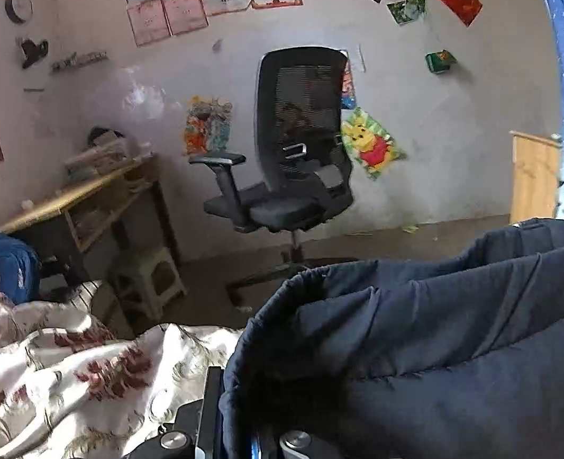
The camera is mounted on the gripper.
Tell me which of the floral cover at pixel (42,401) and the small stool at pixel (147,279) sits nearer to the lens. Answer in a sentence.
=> Comparing the floral cover at pixel (42,401) with the small stool at pixel (147,279), the nearer to the camera is the floral cover.
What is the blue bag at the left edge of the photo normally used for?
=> It looks like a backpack, which is normally used for carrying belongings.
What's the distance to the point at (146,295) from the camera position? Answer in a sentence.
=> The distance from the camera to the point at (146,295) is 1.41 m.
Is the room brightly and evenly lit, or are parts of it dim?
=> Parts of the room are dim, especially the floor and the area under the furniture.
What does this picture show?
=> It shows a room with furniture, decorations stuck on a pale wall, and fabric in the foreground near the camera.
